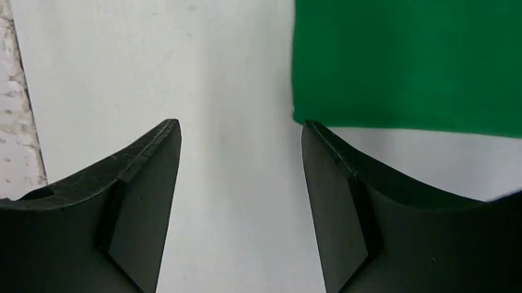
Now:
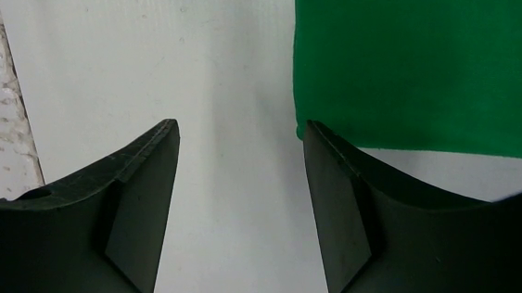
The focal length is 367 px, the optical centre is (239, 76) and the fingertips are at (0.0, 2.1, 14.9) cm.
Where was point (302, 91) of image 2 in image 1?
[299, 84]
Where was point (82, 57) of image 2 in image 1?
[92, 51]
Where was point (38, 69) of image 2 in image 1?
[46, 62]
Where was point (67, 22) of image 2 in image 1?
[78, 18]
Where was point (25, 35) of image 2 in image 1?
[35, 30]
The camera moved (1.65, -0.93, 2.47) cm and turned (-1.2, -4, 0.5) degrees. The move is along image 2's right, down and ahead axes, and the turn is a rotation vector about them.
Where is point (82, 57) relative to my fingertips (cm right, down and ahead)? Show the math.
Same point in image 1: (92, 51)
Lens distortion: small
Without the rotation = (92, 51) rotated by (1.2, 4, -0.5) degrees = (121, 45)
Disparity in x = 121 - 82 = 39 px
Pixels from centre = 121 - 239 = -118 px
Depth = (focal length * move right - pixels from centre * move ahead) / disparity = (367 * 1.65 - (-118) * 2.47) / 39 = (605.55 - (-291.46)) / 39 = 897.01 / 39 = 23.0 cm
Right of the camera = (x - centre x) * depth / focal length = (82 - 239) * 23.0 / 367 = -9.8 cm
Down from the camera = (y - centre y) * depth / focal length = (57 - 76) * 23.0 / 367 = -1.2 cm
Offset = (right, down, depth) - fingertips = (-9.8, -1.2, 23.0) - (0.0, 2.1, 14.9) = (-9.8, -3.3, 8.1) cm
Between the fingers? no
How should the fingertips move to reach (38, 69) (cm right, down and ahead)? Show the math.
Same point in image 1: (46, 62)
Lens distortion: small
Without the rotation = (46, 62) rotated by (1.2, 4, -0.5) degrees = (77, 56)
Disparity in x = 77 - 38 = 39 px
Pixels from centre = 77 - 239 = -162 px
Depth = (focal length * move right - pixels from centre * move ahead) / disparity = (367 * 1.65 - (-162) * 2.47) / 39 = (605.55 - (-400.14)) / 39 = 1005.69 / 39 = 25.8 cm
Right of the camera: about -14.3 cm
Down from the camera: about -0.5 cm
Offset = (right, down, depth) - fingertips = (-14.3, -0.5, 25.8) - (0.0, 2.1, 14.9) = (-14.3, -2.6, 10.9) cm
Between the fingers? no
